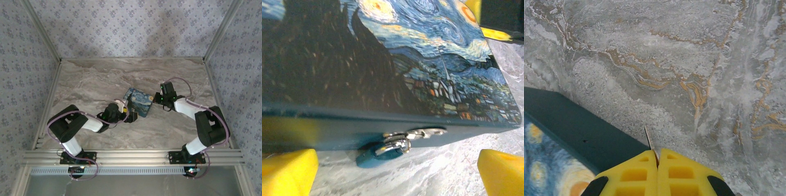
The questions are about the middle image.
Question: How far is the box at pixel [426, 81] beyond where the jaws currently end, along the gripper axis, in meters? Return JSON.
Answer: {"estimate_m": 0.006}

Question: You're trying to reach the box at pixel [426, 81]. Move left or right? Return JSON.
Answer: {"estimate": "right"}

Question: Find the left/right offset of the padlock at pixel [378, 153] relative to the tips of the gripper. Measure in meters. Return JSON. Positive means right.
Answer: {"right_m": -0.010}

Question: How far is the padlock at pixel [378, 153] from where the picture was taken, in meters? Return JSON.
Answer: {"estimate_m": 0.092}

